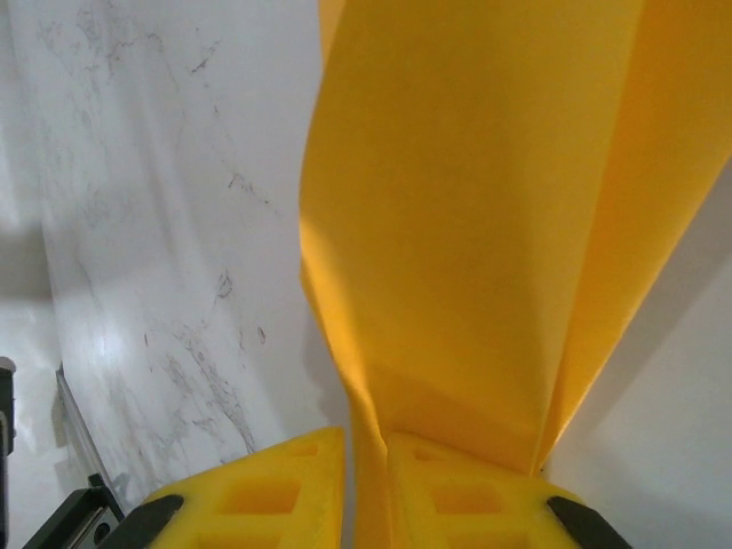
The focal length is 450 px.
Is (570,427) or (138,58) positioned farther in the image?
(138,58)

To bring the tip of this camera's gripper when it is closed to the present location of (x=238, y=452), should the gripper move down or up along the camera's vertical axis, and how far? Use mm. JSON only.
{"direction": "down", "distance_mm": 29}

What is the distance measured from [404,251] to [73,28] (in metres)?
0.280

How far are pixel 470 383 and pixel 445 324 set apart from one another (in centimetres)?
1.1

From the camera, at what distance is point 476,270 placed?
75 millimetres

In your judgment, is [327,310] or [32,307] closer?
[327,310]

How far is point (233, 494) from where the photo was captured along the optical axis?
0.068 metres

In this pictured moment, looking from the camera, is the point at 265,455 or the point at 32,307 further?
the point at 32,307

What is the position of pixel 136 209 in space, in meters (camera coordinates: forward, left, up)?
(0.217, 0.111, 0.033)

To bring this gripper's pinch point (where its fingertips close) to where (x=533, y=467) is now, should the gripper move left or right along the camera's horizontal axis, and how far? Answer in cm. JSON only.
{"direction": "right", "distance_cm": 2.7}

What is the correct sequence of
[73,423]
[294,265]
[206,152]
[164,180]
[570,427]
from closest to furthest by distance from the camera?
[570,427]
[294,265]
[206,152]
[164,180]
[73,423]

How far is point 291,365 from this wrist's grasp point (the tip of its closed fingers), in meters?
0.043

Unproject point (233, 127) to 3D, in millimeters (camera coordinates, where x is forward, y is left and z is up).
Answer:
(131, 39, 44)

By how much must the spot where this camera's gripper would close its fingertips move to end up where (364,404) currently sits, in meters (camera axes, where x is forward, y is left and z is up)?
(0.002, 0.001, 0.009)

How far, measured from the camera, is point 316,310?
10.6cm

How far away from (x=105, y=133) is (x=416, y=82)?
225mm

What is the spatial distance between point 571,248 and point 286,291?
78mm

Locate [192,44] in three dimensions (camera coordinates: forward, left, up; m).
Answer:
(0.143, 0.055, 0.075)

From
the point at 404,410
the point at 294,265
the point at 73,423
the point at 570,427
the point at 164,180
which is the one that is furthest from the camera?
the point at 73,423

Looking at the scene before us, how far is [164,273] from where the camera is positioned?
20.1 cm

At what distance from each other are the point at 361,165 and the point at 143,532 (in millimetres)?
67

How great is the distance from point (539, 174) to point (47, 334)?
2.301 feet

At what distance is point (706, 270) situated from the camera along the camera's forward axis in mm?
52

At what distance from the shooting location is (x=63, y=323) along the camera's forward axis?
1.632ft

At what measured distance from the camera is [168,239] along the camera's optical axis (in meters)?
0.189

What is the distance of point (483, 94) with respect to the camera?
6.7 cm

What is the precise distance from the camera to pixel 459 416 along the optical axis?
0.266ft
